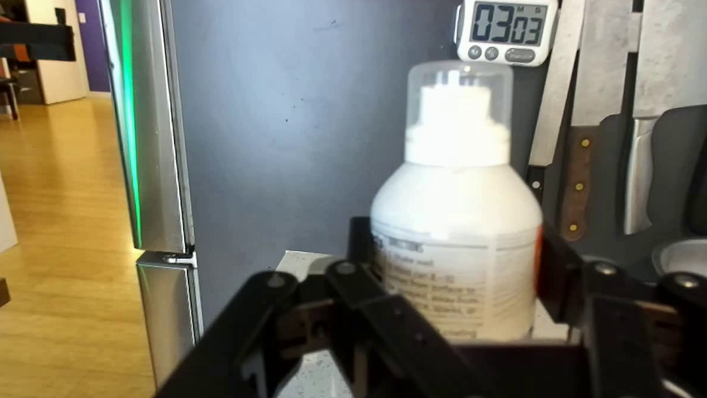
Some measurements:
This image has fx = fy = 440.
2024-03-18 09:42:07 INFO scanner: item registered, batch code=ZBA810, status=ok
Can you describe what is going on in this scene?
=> A black gripper is holding a white container with a clear cap in what looks like a kitchen. Behind it is a dark grey surface with a small digital timer and several knives on the right. On the left there is a shiny metal appliance edge and a view into another room.
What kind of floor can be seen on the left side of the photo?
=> It is a light, yellowish wood floor.
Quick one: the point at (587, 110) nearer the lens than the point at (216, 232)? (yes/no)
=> Yes.
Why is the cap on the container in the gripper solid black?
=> The cap isn't black; it is clear, with a white top visible inside it.
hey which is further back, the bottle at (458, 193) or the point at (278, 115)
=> The point at (278, 115).
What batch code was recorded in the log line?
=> The batch code recorded is ZBA810.
